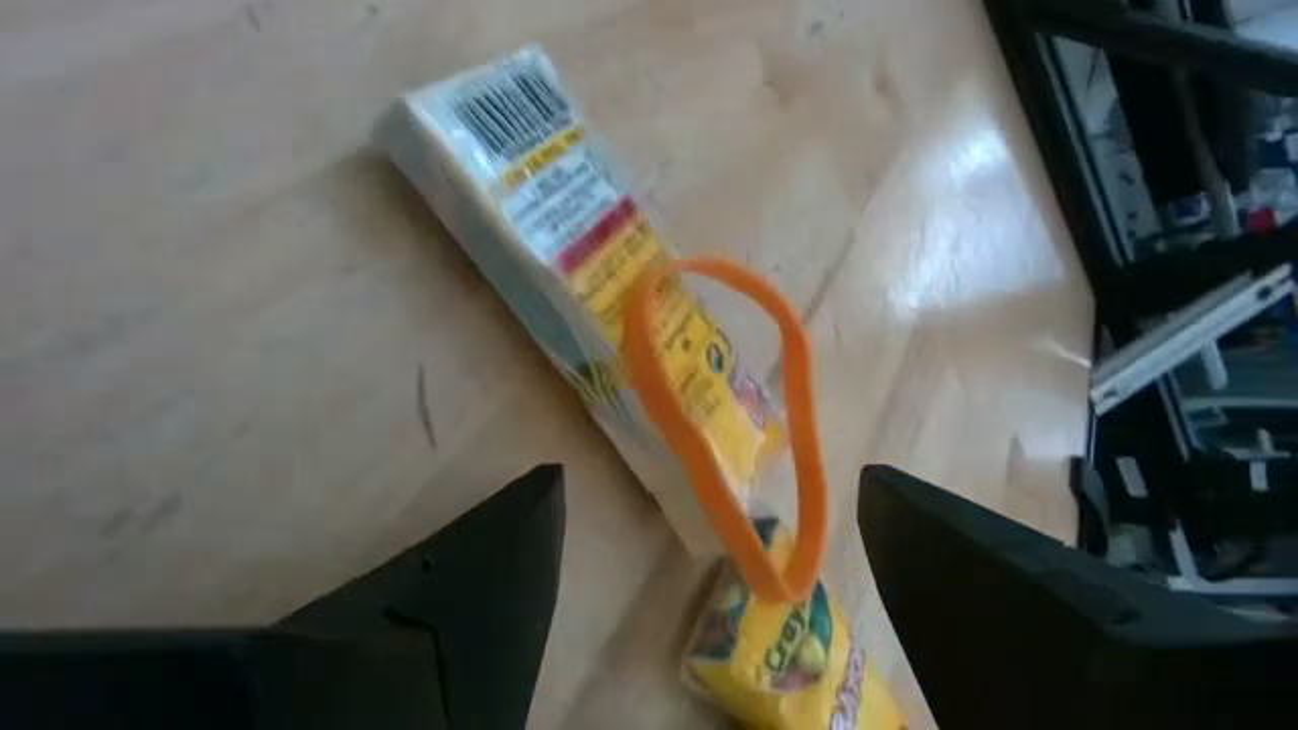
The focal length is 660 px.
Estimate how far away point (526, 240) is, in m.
0.098
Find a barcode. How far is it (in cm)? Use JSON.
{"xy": [512, 108], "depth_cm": 10.2}
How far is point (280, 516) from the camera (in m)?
0.086
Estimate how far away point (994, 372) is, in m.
0.301
